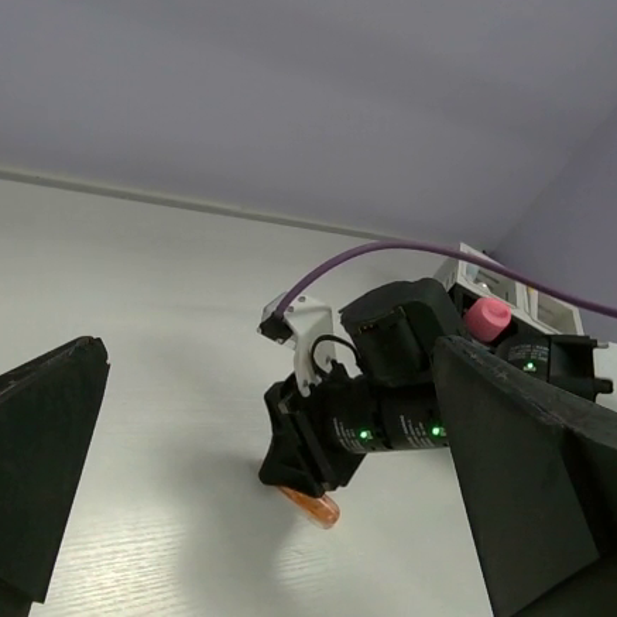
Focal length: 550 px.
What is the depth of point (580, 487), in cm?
7.6
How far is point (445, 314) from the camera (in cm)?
36.0
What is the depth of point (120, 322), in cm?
56.8
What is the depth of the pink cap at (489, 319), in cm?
57.9
